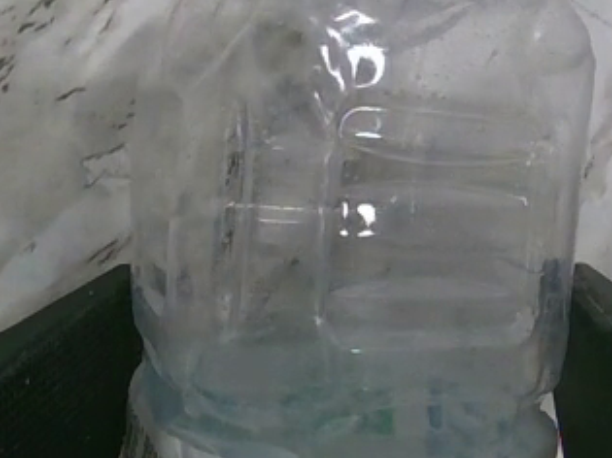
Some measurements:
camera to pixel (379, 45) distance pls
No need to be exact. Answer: 13 centimeters
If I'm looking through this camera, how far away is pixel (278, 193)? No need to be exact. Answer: 12 centimeters
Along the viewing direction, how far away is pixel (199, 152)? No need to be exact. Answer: 12 centimeters
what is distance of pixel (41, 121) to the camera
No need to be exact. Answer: 15 centimeters
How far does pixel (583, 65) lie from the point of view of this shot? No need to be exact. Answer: 19 centimeters
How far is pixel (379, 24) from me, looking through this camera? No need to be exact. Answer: 13 centimeters
